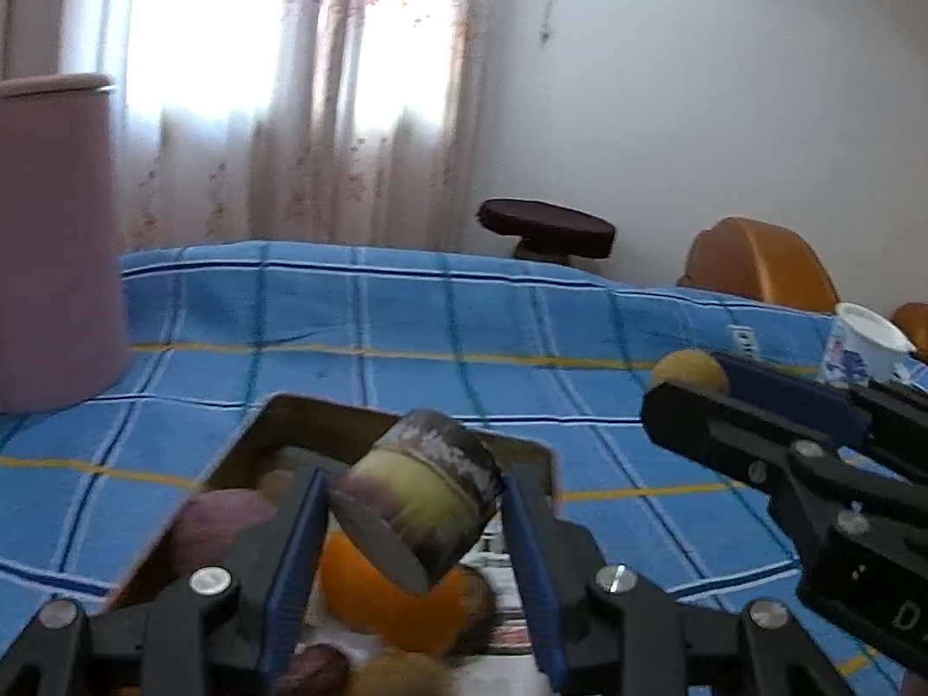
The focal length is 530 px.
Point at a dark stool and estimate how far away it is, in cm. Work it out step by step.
Location: (555, 234)
Endpoints: (479, 222), (613, 242)
Apparent size = √((613 - 479)² + (242 - 222)²) = 135 px
Real size ≈ 56.7 cm
Distance from the camera = focal length · real size / apparent size = 530 · 56.7 / 135 = 222.6 cm
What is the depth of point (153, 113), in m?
0.935
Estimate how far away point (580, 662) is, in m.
0.064
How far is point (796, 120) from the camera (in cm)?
184.6
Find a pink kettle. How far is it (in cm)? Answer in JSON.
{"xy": [29, 153], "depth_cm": 23.2}
